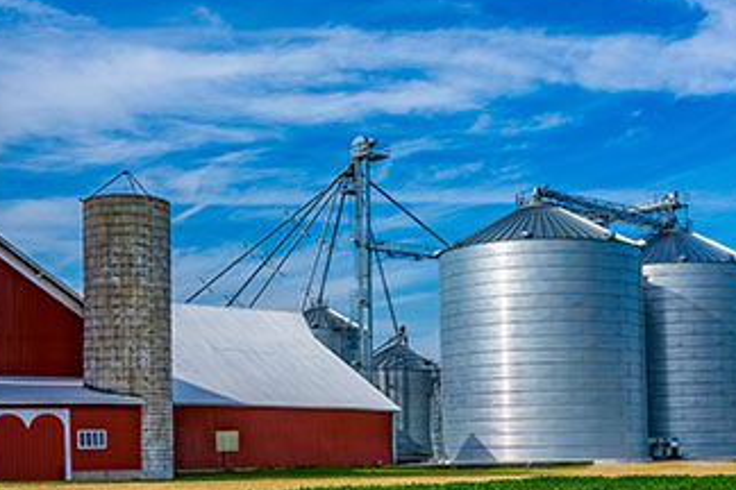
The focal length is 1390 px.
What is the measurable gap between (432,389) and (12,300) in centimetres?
3228

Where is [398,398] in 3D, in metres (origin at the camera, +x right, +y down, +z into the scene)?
(1.74, 8.60, 78.47)

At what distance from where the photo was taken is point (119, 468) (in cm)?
5157

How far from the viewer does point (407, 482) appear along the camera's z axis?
4402cm

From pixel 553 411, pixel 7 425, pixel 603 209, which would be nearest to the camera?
pixel 7 425

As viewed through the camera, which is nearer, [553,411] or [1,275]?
[1,275]

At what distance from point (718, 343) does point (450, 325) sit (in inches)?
533

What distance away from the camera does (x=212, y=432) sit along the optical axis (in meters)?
58.9

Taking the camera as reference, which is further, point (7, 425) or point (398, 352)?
point (398, 352)

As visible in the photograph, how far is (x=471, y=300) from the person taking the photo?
66243mm

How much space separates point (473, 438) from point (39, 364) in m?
21.6

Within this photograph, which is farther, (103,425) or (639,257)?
(639,257)

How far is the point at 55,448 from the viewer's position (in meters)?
50.2

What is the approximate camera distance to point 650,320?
69.9 metres

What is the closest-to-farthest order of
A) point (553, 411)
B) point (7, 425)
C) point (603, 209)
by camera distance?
point (7, 425) → point (553, 411) → point (603, 209)

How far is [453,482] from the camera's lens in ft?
140

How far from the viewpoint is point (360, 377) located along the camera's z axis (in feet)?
229

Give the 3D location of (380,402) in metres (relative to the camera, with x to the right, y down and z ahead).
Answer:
(0.63, 7.67, 68.01)

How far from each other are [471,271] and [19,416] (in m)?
24.5

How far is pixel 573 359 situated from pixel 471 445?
635 cm

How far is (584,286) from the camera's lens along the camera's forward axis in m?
64.3

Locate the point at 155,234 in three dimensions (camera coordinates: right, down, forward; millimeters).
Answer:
(-7974, -391, 52585)

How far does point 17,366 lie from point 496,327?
22.7m
